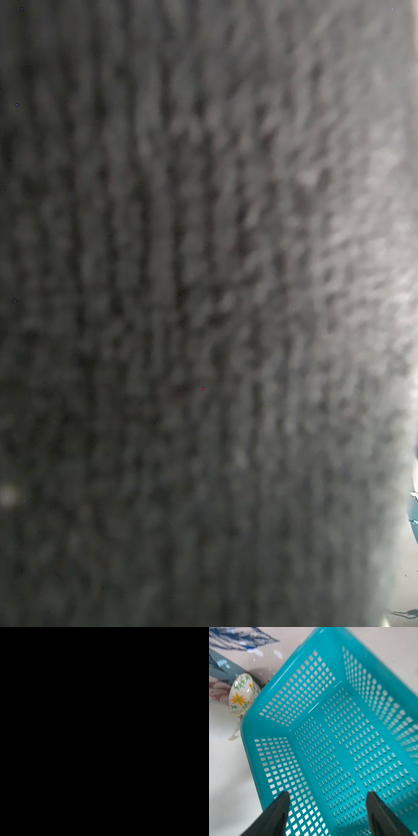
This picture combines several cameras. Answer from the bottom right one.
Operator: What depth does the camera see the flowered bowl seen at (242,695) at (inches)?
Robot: around 14.8 in
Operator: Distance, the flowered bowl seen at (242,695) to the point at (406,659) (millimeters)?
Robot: around 425 mm
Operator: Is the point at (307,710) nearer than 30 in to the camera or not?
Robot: yes
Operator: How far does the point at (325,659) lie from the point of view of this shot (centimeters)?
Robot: around 22.1 cm
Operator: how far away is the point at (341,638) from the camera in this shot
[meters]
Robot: around 0.178 m
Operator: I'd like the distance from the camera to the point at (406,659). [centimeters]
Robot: around 20.1 cm
